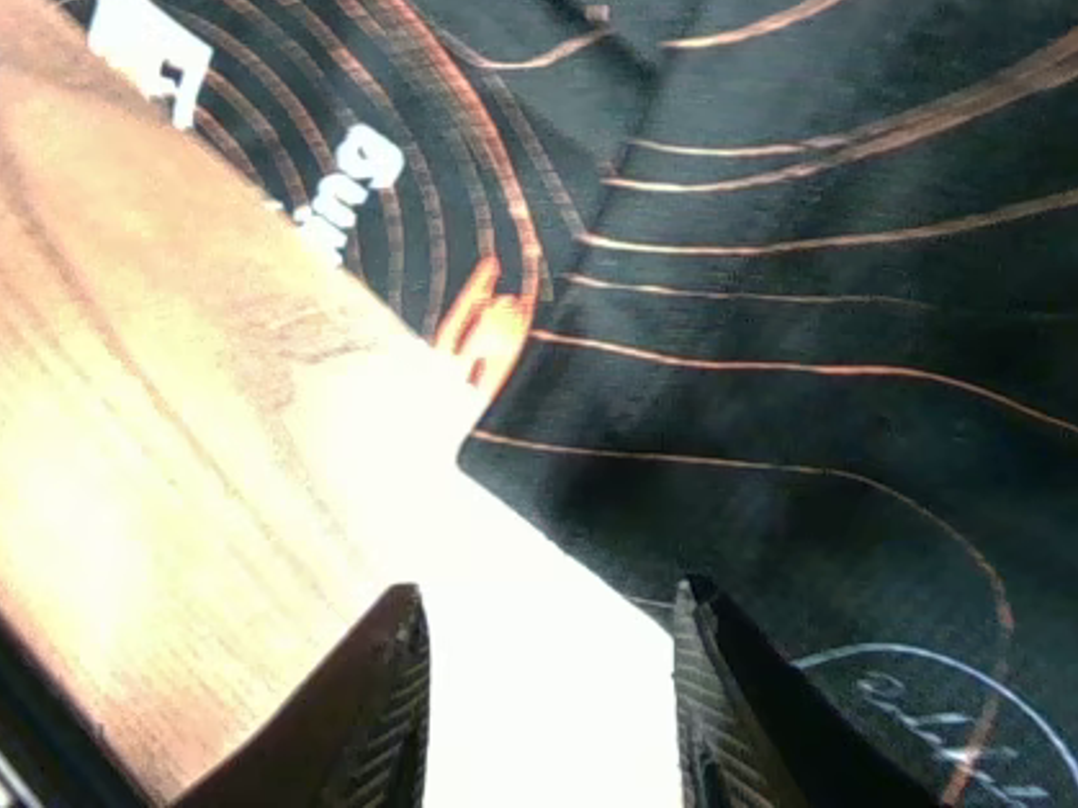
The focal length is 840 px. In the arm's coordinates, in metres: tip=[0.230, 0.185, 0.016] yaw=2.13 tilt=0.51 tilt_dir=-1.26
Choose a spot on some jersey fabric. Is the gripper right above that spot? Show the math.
Jersey fabric: pixel (870, 217)
Where the gripper would land: (621, 557)
Error right in the picture: about 0.027 m
Error up in the picture: about 0.048 m
Picture right, in the arm's axes = (cos(yaw), sin(yaw)) = (cos(2.13), sin(2.13)) = (-0.531, 0.848)
Picture up, in the arm's axes = (-sin(yaw), cos(yaw)) = (-0.848, -0.531)
Move = error right * picture right + error up * picture up = 0.027 * (-0.531, 0.848) + 0.048 * (-0.848, -0.531) = (-0.055, -0.003) m
Goal = tip + move = (0.230, 0.185) + (-0.055, -0.003) = (0.175, 0.182) m
Length of the move = sqrt((-0.055)^2 + (-0.003)^2) = 0.055 m
Lined up (within 0.02 m)? 0.055 >= 0.02, so no
